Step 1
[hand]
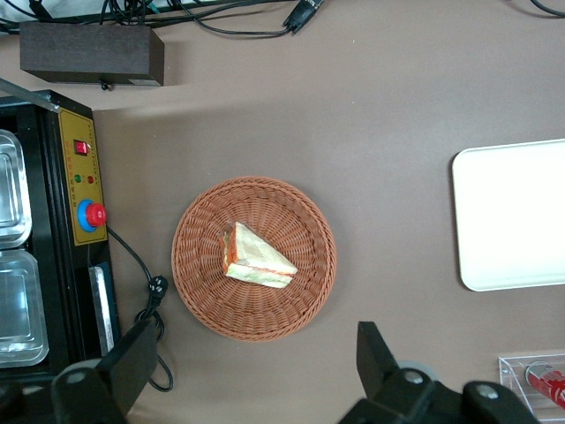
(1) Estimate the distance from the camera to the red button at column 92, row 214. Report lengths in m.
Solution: 0.585 m
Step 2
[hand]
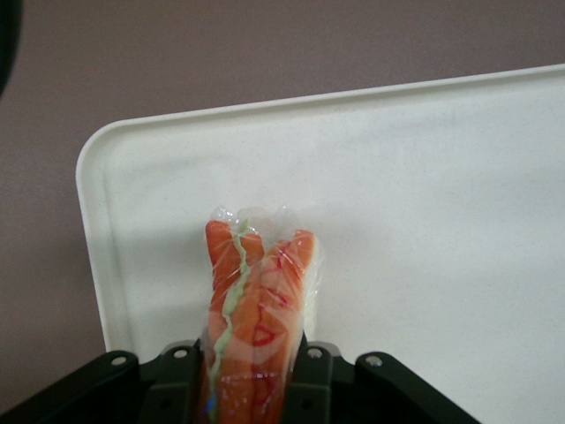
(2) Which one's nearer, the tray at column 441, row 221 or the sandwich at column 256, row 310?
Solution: the sandwich
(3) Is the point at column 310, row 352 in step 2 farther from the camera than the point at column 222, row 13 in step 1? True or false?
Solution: false
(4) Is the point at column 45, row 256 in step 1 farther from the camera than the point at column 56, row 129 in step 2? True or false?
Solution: true
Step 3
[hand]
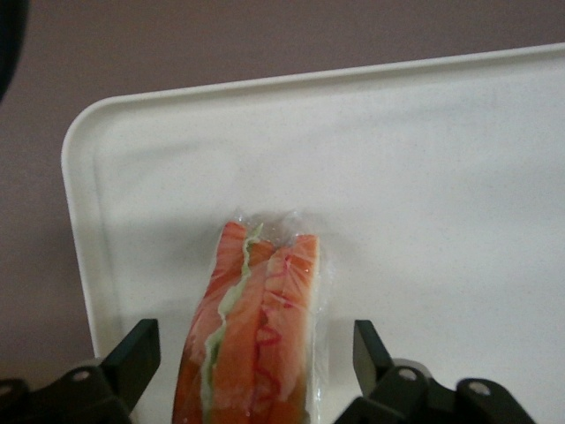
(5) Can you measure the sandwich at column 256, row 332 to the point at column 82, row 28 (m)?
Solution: 0.185 m
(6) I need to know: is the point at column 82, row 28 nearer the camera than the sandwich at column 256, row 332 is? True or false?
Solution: false
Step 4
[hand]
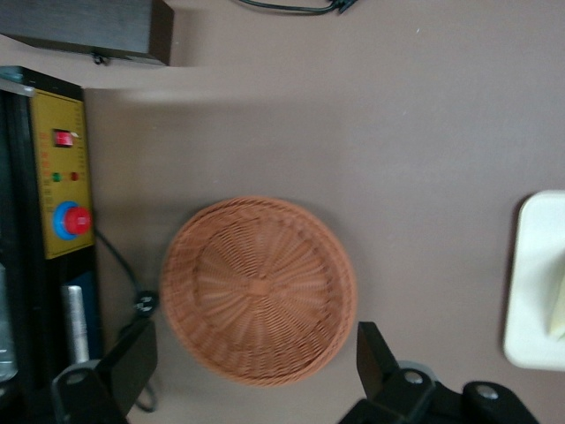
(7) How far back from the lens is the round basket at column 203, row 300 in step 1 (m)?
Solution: 0.632 m
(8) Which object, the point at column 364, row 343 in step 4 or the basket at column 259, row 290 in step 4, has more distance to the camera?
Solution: the basket at column 259, row 290 in step 4
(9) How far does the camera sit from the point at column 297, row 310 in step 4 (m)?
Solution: 0.542 m
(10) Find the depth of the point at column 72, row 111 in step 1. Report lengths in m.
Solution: 0.582 m
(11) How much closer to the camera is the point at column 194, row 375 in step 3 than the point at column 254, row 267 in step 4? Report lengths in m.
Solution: 0.414 m
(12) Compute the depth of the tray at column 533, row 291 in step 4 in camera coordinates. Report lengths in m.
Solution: 0.508 m
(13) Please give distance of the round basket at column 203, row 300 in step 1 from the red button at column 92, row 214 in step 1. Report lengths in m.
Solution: 0.245 m
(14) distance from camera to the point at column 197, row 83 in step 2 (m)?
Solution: 0.212 m
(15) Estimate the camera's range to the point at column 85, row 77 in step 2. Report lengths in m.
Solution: 0.212 m
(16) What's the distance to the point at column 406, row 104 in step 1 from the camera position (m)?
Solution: 0.634 m
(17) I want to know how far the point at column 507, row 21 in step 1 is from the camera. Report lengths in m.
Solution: 0.619 m
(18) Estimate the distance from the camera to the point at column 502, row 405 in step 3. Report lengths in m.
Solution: 0.091 m
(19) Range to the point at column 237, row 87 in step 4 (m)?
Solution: 0.517 m
